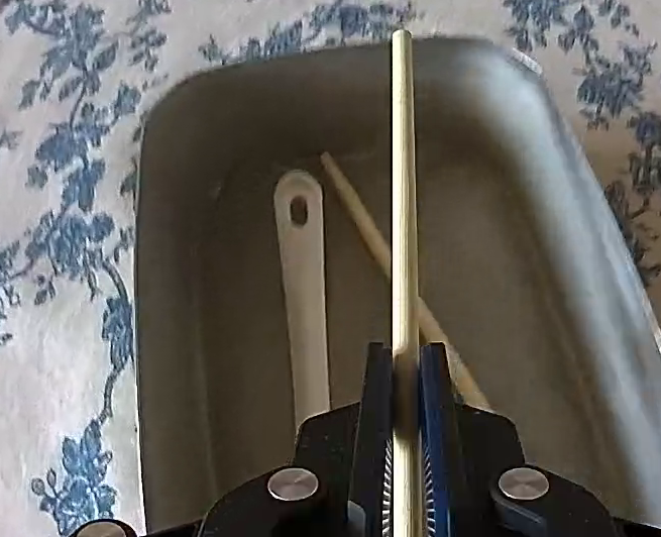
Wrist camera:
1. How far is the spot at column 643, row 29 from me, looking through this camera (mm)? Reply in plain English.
Looks like 265 mm.
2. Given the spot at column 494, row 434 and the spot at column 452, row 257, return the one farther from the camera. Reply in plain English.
The spot at column 452, row 257.
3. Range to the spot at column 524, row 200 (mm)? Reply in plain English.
Somewhere near 208 mm.
